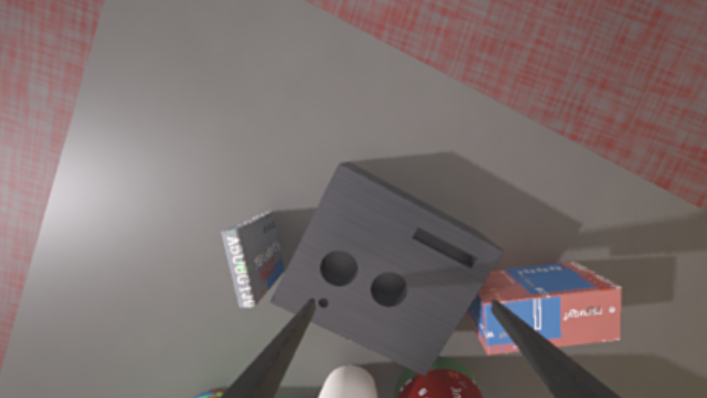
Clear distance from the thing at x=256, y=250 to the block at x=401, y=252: 0.6cm
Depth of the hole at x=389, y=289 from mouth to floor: 1.8cm
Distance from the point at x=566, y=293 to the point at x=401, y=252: 10.1cm
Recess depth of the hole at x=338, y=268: 1.5cm
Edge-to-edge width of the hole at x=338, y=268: 2.2cm
